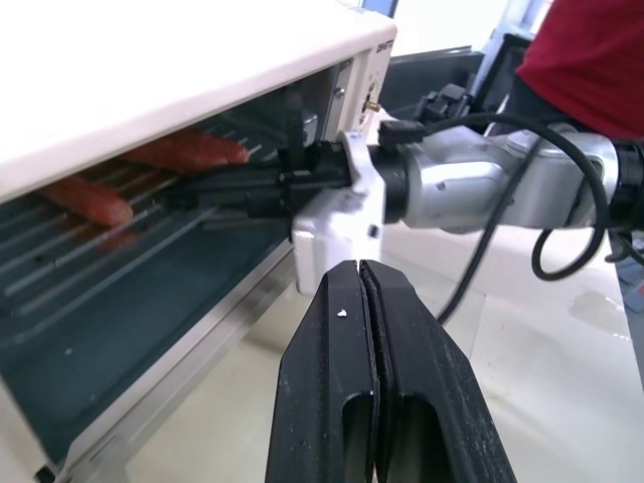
Farther one, the point at (x=123, y=122) or the point at (x=252, y=335)?
a) the point at (x=252, y=335)
b) the point at (x=123, y=122)
a
Farther one, the point at (x=568, y=147) or the point at (x=135, y=97)?
a) the point at (x=135, y=97)
b) the point at (x=568, y=147)
b
Farther one, the point at (x=20, y=174) or the point at (x=594, y=137)?
a) the point at (x=594, y=137)
b) the point at (x=20, y=174)
a
From this vantage point, how far off is the point at (x=458, y=153)?
a) 0.475 m
b) 0.110 m
c) 0.228 m
c
Q: distance between the point at (x=123, y=122) and the point at (x=135, y=97)?
0.012 m
What is the Euclidean distance between the point at (x=20, y=174) and the point at (x=594, y=137)?
a) 0.267 m
b) 0.493 m
a
